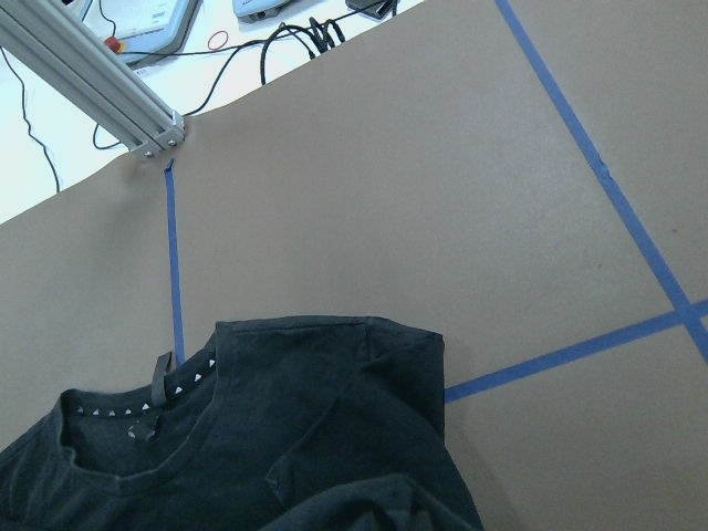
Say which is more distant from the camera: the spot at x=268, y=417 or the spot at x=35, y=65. The spot at x=35, y=65.
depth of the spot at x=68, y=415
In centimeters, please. Around 49.0 centimeters.
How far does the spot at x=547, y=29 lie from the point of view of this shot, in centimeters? Around 47.1 centimeters.
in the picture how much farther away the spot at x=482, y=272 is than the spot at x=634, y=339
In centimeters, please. Around 6.0 centimeters.
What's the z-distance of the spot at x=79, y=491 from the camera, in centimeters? Around 45.1 centimeters.
